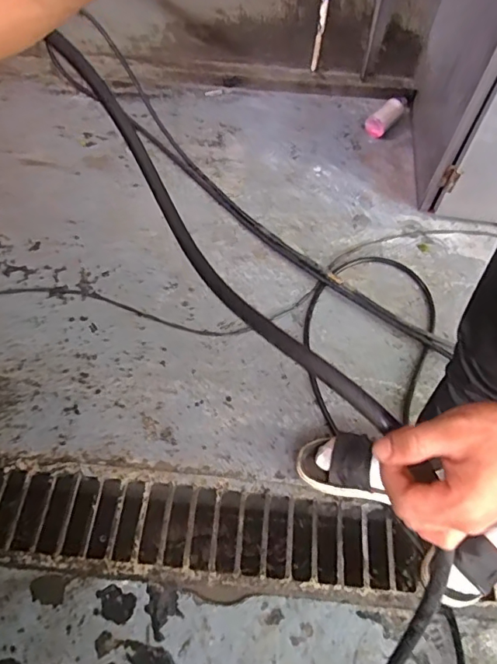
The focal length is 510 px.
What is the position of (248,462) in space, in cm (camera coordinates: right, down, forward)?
(0.1, 27.3, 107.1)

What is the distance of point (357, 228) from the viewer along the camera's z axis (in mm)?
1416

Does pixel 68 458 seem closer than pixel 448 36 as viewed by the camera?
Yes

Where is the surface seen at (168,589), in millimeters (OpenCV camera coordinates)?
(-147, 472, 937)

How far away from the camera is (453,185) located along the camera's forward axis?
4.350ft

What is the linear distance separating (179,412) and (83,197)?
2.289 ft

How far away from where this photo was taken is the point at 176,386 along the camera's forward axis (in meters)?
1.155

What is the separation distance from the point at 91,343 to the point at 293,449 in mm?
530

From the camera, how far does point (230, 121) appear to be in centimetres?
160.5

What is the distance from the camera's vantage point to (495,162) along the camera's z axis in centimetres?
125.9

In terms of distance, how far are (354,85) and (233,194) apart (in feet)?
1.899

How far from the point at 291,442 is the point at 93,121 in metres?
1.112

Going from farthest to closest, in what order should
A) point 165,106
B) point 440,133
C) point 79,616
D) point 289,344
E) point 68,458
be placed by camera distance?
1. point 165,106
2. point 440,133
3. point 68,458
4. point 79,616
5. point 289,344

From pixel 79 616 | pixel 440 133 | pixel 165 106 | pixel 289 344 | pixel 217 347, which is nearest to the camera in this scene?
pixel 289 344

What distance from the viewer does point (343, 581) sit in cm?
95.9

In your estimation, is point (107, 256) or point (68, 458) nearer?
point (68, 458)

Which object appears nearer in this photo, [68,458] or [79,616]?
[79,616]

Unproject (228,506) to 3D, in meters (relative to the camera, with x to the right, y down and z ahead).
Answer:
(-0.043, 0.383, 1.122)

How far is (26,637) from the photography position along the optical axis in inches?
35.27

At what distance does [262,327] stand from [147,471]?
72.1 cm

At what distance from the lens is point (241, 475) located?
1057mm

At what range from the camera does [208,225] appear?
1.389 meters

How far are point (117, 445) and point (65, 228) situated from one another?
24.79 inches
